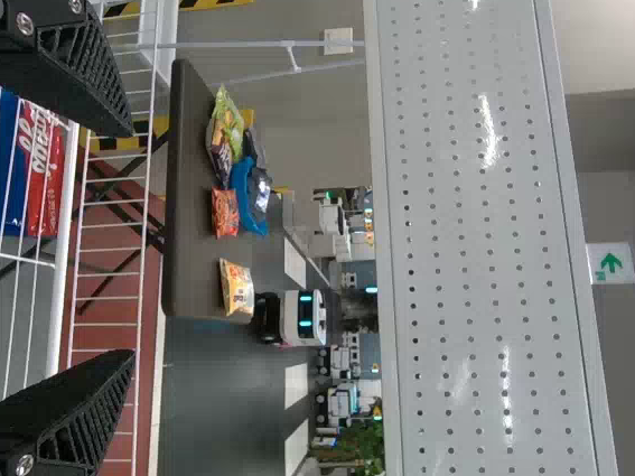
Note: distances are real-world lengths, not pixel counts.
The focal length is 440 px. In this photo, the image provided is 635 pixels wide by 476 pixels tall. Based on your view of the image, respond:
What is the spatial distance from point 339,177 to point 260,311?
276.1 centimetres

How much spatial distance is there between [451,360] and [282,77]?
165.5 centimetres

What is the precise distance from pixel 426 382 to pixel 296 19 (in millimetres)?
1864

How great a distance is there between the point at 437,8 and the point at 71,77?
46.1 cm

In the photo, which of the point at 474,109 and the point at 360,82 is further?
the point at 360,82

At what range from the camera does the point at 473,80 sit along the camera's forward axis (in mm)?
462

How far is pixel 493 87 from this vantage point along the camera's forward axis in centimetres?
45.8

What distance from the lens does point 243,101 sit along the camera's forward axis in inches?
73.03

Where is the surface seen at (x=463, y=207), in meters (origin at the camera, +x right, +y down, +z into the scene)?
(0.142, -0.030, 0.434)

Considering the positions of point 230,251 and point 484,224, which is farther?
point 230,251

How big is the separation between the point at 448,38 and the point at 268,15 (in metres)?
1.696

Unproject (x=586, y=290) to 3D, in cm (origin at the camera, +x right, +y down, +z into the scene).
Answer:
(24.5, 4.8, 40.5)

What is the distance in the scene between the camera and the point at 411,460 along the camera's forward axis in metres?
0.393

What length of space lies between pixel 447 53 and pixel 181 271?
3.105 ft

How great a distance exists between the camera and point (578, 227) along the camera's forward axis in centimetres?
41.8

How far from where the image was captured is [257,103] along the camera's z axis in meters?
1.849

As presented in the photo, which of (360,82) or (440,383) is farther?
(360,82)

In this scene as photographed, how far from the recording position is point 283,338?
477.7 centimetres

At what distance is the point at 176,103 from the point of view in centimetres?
128.1

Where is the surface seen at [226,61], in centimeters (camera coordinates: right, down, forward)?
(-38.9, -75.9, 187.9)

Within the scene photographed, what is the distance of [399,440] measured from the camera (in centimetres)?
39.7
